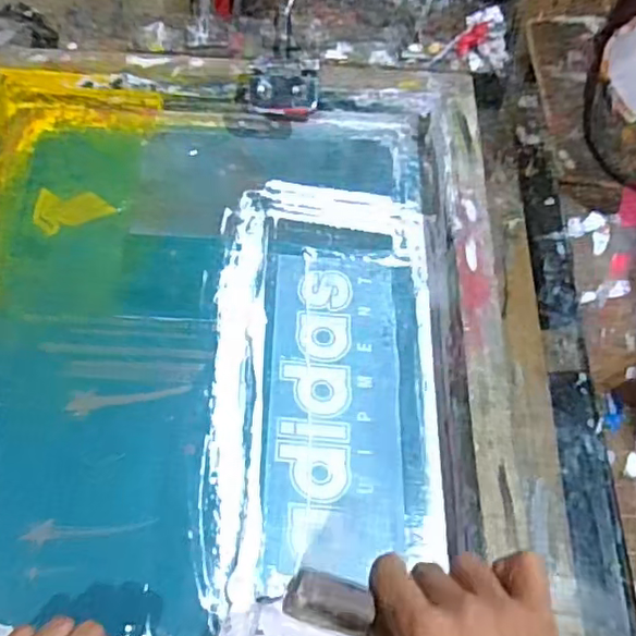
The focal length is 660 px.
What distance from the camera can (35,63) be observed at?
59.3cm

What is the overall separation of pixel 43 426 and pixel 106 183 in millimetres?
233

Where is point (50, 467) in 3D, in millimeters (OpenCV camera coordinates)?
(-198, 111, 452)

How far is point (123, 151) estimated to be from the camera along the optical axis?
1.996 ft

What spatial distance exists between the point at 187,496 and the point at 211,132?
347mm

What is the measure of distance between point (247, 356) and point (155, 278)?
106 millimetres

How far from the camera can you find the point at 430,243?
0.597 meters

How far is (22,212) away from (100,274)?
0.317 ft

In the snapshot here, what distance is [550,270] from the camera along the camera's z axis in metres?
0.617

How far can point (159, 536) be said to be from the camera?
1.438ft

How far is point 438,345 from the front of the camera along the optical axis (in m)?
0.550

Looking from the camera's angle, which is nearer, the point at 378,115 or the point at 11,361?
the point at 11,361

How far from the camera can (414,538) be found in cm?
46.9

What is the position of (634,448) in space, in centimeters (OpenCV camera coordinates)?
(23.9, 10.5, 54.2)

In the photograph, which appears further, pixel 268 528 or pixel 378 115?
pixel 378 115

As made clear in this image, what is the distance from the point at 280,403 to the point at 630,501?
0.889ft

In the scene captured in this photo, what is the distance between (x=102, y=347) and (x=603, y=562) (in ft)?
1.333

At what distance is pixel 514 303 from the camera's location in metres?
0.597

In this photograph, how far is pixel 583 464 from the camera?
0.528 meters

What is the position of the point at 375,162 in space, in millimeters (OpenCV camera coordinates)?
(46, -137, 641)

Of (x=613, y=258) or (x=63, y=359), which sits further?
(x=613, y=258)
